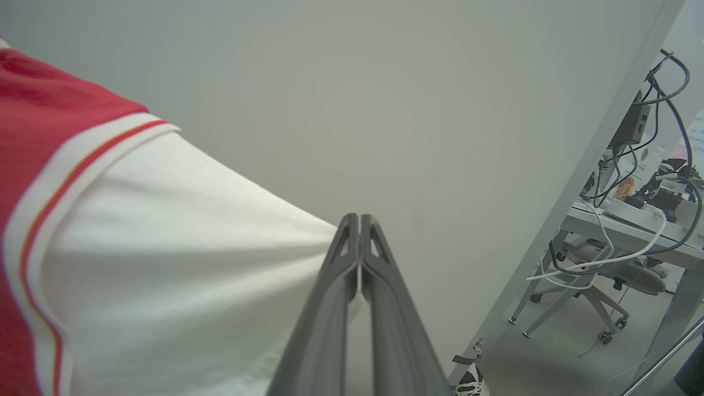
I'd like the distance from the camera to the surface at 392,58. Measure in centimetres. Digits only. 39.7
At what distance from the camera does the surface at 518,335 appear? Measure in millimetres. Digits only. 1296
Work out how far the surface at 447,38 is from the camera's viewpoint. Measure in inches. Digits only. 15.0
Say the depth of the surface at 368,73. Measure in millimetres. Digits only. 407
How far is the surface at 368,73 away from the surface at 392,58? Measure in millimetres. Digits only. 41
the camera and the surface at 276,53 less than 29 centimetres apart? Nope.
